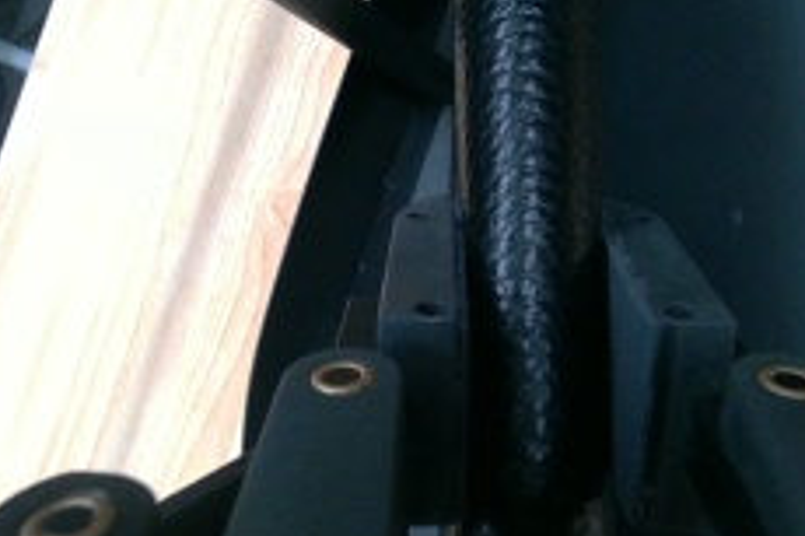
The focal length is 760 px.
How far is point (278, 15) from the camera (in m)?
0.261
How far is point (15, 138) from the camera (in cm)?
33.0
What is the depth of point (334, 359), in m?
0.076
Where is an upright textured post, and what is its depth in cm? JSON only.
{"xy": [530, 61], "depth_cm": 9.8}
